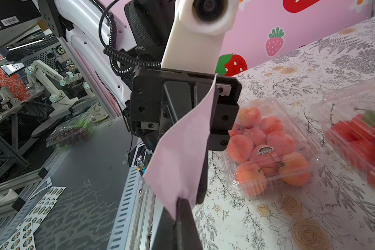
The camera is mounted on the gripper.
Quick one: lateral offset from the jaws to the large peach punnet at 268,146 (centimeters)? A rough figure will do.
15 centimeters right
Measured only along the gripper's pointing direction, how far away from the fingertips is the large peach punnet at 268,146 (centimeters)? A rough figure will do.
approx. 18 centimeters
